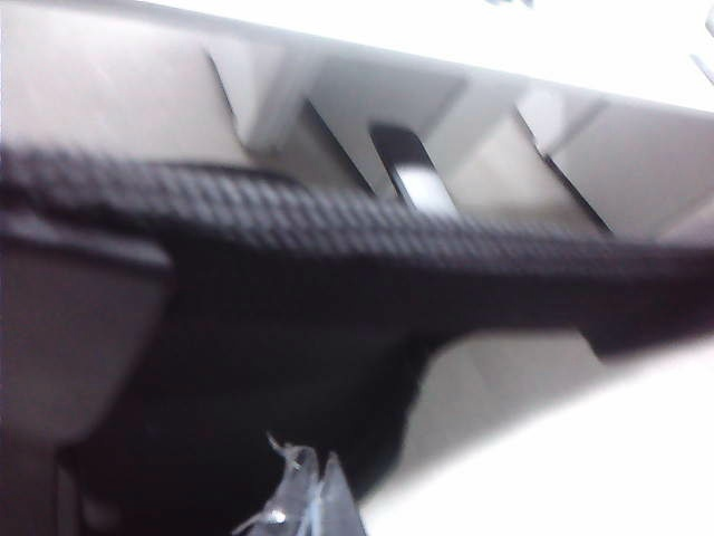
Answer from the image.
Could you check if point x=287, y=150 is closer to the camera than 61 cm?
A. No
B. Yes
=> A
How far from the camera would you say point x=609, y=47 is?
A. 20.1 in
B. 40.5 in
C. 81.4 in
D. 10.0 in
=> B
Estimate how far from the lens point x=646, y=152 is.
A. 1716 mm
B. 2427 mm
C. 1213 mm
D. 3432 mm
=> A
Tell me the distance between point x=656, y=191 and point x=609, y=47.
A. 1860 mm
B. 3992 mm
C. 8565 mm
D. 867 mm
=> D
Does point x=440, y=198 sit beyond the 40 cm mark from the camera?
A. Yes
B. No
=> A
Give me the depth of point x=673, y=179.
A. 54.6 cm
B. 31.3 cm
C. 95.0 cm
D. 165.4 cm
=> D
